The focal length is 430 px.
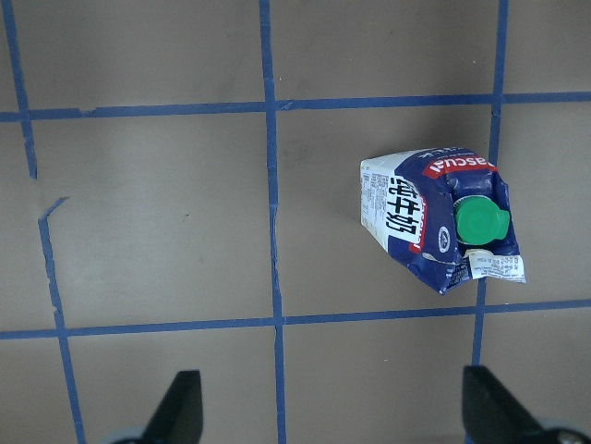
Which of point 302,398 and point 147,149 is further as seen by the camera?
point 302,398

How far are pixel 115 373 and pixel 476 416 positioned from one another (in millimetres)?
468

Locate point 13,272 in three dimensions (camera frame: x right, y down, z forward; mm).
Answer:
(-308, 55, 464)

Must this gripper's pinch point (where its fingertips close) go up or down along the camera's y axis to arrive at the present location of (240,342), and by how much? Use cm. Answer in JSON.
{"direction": "down", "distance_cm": 8.2}

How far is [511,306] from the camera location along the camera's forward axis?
50.6cm

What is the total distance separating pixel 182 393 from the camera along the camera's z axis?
0.418 feet

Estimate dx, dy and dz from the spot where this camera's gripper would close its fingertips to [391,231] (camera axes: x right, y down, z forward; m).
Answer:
(0.067, -0.050, 0.197)

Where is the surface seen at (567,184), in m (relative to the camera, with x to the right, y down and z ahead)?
(0.298, -0.041, 0.473)

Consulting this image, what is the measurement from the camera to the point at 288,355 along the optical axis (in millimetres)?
506

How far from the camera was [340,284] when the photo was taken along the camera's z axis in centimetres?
48.8

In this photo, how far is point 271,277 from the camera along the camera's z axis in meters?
0.481

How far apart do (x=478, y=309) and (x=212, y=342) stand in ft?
1.028

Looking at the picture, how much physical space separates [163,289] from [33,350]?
0.553 ft

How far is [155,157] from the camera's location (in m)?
0.442

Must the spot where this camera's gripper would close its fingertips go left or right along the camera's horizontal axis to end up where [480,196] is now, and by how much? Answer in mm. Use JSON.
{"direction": "right", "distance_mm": 108}

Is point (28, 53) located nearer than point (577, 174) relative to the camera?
Yes

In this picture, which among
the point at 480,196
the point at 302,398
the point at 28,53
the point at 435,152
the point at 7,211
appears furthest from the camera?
the point at 302,398

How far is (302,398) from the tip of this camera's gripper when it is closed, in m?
0.394

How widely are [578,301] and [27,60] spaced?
25.76 inches

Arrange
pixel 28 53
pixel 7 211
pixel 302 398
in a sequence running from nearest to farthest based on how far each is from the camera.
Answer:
pixel 28 53 → pixel 7 211 → pixel 302 398

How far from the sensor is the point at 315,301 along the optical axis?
0.491 meters

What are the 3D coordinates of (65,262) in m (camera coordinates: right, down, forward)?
(-0.251, 0.043, 0.464)

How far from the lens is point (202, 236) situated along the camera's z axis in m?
0.465

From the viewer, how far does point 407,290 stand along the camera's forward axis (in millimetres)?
494

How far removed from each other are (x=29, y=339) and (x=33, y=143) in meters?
0.221

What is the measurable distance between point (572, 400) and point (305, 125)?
0.485 meters

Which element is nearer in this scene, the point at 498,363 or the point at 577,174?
the point at 577,174
